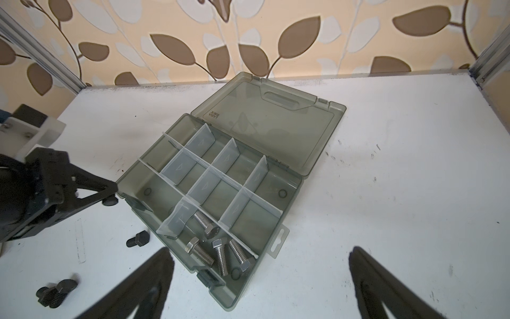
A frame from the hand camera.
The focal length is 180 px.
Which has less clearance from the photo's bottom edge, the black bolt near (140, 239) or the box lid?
the black bolt
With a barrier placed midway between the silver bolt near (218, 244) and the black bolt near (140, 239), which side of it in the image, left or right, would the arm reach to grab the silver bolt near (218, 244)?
right
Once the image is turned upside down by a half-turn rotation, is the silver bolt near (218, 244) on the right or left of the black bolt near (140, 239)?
left
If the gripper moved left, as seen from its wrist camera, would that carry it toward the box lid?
no
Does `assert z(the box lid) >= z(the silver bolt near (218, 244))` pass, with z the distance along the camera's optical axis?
yes
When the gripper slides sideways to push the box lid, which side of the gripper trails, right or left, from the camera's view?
left
